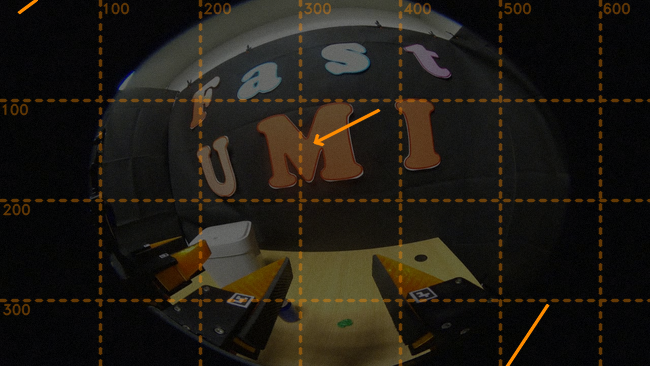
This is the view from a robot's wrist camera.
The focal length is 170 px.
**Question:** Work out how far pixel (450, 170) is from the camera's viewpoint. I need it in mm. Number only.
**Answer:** 524

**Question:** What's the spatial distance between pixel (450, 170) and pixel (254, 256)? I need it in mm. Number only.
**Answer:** 803

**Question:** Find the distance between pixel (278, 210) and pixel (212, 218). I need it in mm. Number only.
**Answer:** 484

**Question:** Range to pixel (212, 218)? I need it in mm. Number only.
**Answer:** 774

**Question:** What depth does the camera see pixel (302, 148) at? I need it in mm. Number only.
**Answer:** 594

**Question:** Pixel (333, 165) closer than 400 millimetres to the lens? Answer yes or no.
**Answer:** No.

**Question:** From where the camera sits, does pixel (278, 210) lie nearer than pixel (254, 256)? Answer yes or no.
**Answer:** No.

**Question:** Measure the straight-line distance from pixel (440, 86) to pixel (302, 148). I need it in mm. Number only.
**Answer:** 704

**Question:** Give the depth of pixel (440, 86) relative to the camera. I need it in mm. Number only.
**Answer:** 437

